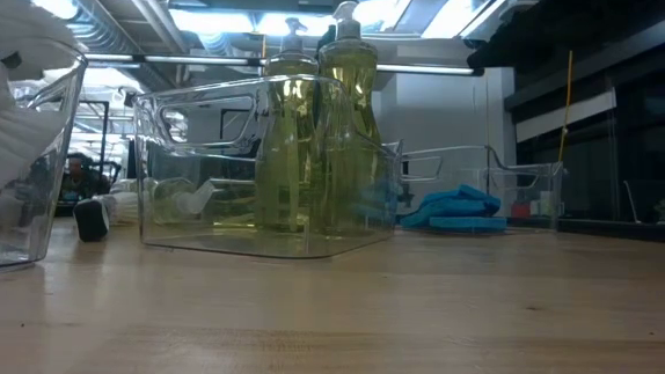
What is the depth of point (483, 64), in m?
0.371
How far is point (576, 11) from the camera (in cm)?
30.2
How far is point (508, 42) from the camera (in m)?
0.313
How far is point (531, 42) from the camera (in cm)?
31.0
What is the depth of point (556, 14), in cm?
30.4
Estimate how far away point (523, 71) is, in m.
0.418
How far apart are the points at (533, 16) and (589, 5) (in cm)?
3.6
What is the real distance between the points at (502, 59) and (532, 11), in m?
0.070
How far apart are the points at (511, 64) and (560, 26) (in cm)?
7.3
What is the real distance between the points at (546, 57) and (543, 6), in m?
0.117
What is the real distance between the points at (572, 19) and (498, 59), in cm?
7.6
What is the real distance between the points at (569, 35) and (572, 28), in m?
0.005
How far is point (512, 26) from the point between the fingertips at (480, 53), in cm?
3.8
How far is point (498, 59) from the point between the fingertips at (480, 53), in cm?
4.0
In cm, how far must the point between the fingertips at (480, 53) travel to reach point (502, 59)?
4.3
